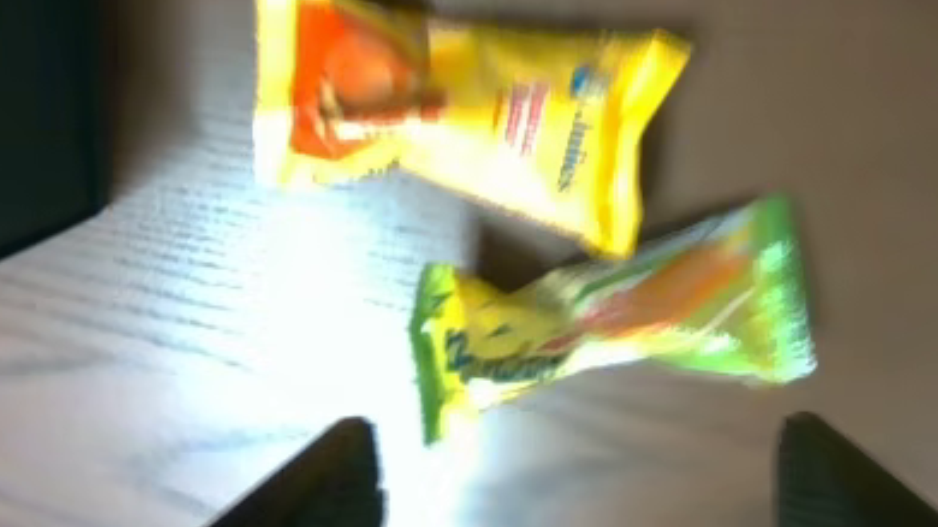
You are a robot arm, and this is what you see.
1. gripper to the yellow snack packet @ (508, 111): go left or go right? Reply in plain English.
Left.
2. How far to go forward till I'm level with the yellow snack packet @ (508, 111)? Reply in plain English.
Approximately 5.4 inches.
